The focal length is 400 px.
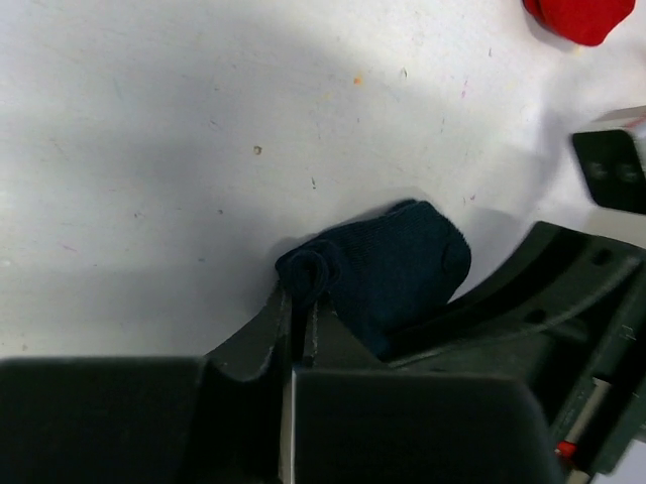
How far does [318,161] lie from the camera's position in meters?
0.14

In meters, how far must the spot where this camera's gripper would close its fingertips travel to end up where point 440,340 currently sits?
0.06

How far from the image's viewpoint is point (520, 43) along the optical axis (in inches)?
6.91

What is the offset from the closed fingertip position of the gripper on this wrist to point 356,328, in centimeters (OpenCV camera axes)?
(2.0, 1.6, 0.8)

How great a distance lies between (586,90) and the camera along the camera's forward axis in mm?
222

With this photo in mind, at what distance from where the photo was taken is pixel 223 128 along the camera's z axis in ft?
0.39

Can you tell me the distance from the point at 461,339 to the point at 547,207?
0.14m

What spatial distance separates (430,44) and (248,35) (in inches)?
2.90

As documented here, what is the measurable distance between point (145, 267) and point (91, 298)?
1.7 cm

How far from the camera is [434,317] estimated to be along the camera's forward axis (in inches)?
7.22

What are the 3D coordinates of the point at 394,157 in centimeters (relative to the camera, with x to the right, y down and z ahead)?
(2.9, -3.5, 16.0)

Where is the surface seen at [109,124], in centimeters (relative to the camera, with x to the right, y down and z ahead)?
(-5.4, -3.1, 10.1)

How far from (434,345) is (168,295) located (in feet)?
0.34

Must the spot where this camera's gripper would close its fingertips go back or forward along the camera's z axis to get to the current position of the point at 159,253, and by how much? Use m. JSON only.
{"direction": "back", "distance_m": 0.028}

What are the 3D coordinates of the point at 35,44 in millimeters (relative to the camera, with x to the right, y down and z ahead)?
(-63, -44, 87)

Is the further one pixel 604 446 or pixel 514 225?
pixel 514 225

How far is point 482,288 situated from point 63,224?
0.17 meters

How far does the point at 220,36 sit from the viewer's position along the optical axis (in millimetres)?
107

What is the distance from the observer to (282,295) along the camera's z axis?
127mm

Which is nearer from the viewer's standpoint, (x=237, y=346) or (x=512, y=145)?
(x=237, y=346)

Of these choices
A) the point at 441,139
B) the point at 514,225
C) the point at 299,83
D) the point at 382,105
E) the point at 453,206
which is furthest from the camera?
the point at 514,225

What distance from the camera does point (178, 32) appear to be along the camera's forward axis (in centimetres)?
10.1

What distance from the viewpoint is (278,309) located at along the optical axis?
11.2 cm

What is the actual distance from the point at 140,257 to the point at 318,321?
0.191ft

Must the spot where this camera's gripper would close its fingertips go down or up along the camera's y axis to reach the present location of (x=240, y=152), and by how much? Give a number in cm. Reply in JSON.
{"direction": "up", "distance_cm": 4.6}

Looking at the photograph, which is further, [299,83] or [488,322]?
[488,322]

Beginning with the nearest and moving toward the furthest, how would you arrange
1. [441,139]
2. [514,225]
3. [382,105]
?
[382,105]
[441,139]
[514,225]
